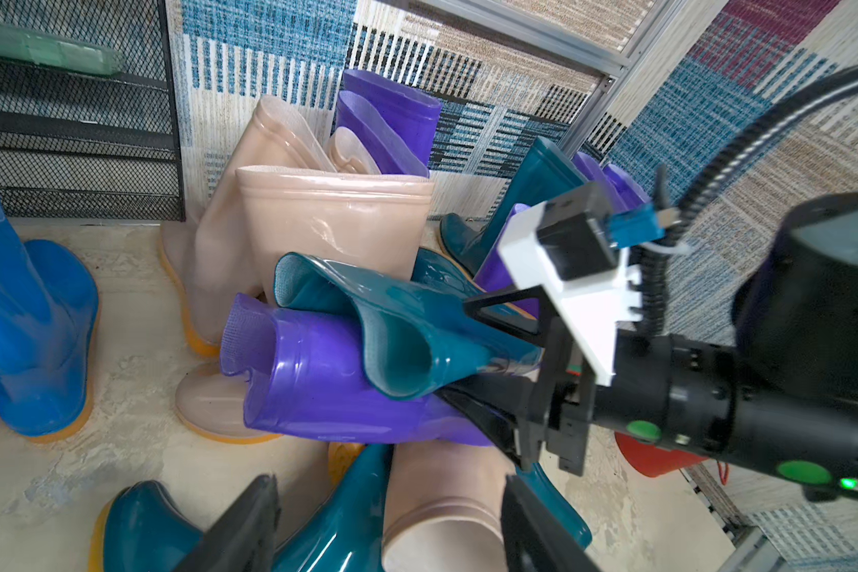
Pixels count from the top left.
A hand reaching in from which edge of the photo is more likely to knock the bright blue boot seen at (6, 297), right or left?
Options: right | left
left
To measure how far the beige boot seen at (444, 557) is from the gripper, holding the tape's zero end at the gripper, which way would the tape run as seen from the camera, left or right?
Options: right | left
right
